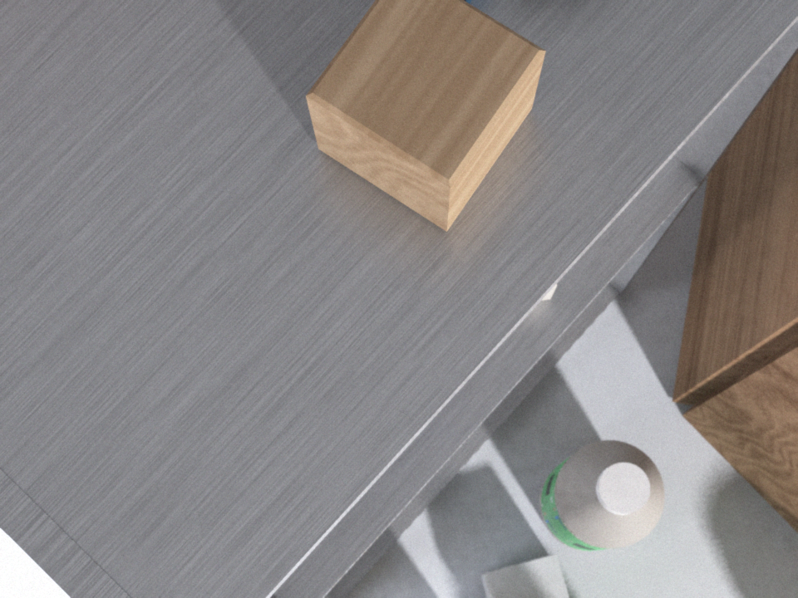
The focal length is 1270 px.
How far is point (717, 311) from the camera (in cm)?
82.8
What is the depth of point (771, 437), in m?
0.797
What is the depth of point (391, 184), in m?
0.368
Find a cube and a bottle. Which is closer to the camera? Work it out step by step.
Cube: pixel (425, 100), depth ≈ 33.8 cm
Bottle: pixel (603, 497), depth ≈ 74.7 cm
Depths: 33.8 < 74.7
Closer to the camera: cube
